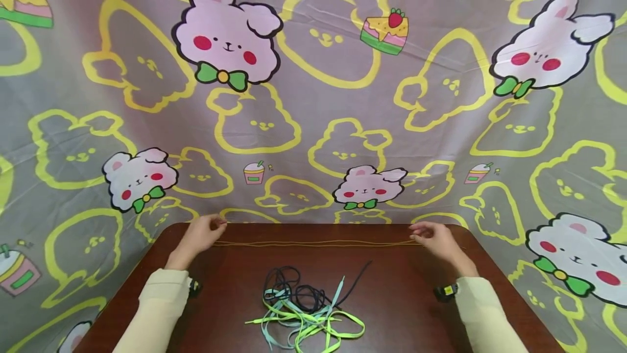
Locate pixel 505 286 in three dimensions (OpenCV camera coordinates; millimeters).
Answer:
(499, 316, 599)

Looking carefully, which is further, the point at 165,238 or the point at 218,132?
the point at 165,238

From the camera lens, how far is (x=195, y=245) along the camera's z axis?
498mm

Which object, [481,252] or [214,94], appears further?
[481,252]

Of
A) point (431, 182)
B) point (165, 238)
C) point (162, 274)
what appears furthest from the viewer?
point (165, 238)

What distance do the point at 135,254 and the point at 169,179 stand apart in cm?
23.7

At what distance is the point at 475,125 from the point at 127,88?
79.4cm

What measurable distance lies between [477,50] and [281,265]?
0.704 meters

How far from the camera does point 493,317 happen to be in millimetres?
405

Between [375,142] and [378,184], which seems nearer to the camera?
[375,142]

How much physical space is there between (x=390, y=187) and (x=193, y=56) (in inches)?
22.11

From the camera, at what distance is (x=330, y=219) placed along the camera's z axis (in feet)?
2.507

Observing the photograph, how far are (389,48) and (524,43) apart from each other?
0.867 ft

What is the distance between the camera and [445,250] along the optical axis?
516 millimetres

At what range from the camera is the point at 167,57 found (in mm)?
433

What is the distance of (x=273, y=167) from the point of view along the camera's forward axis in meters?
0.620

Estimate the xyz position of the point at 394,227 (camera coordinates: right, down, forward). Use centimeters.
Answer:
(28.0, 19.6, 79.9)

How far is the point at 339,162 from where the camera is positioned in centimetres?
57.9

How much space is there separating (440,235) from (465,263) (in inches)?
3.00

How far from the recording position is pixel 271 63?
431 mm

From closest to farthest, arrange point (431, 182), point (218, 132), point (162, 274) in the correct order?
point (162, 274) → point (218, 132) → point (431, 182)

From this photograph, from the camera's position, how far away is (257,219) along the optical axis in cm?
76.5

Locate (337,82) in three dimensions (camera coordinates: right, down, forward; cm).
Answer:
(4.6, -20.3, 44.9)
